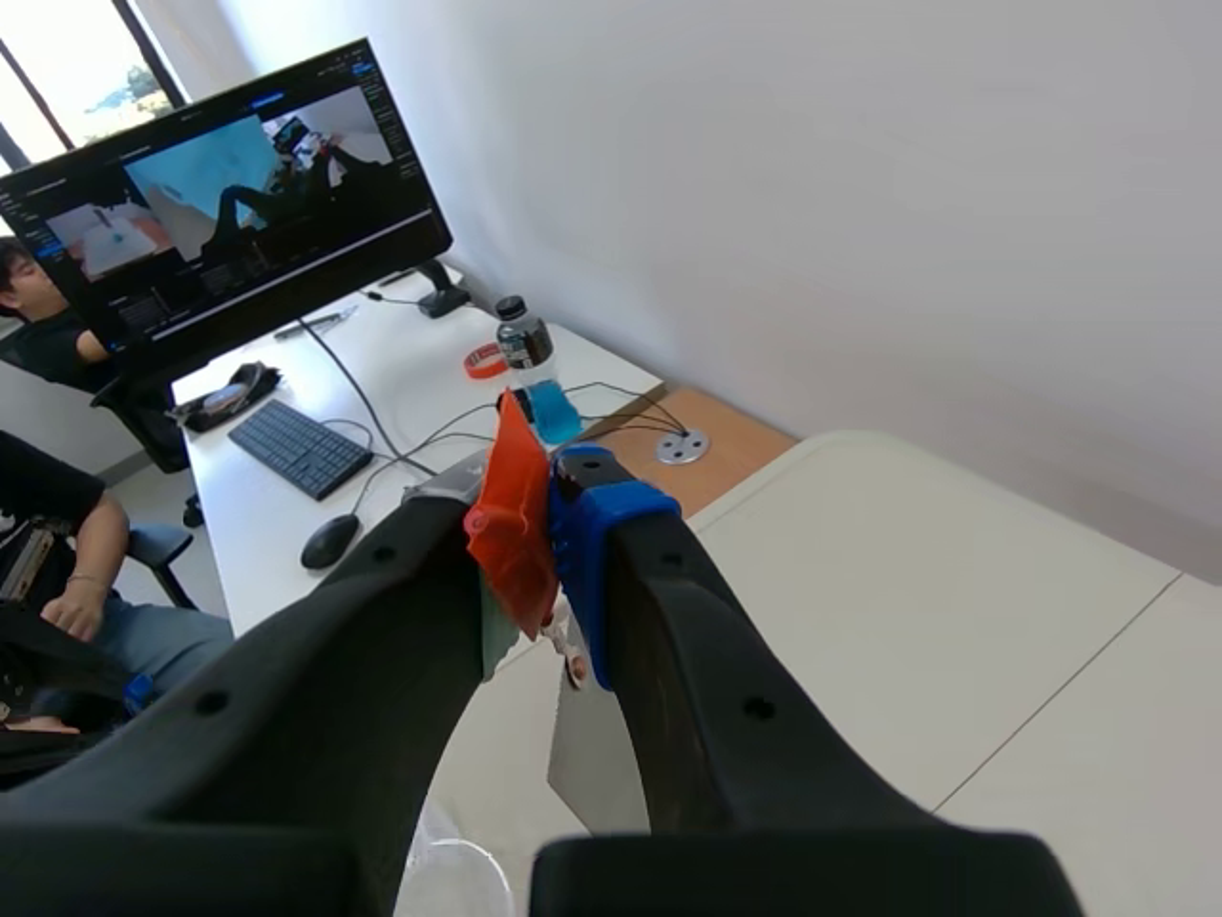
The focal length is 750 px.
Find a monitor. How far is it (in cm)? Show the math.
Location: (193, 230)
Edge pixels: (60, 289), (409, 143)
Size in pixels = √((409 - 60)² + (289 - 143)²) = 378 px
Physical size ≈ 59.2 cm
Depth = focal length · physical size / size in pixels = 750 · 59.2 / 378 = 117.5 cm
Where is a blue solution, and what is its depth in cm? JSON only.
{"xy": [558, 421], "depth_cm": 109.0}
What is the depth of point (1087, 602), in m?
0.452
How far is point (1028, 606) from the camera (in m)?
0.461
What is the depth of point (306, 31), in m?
1.726
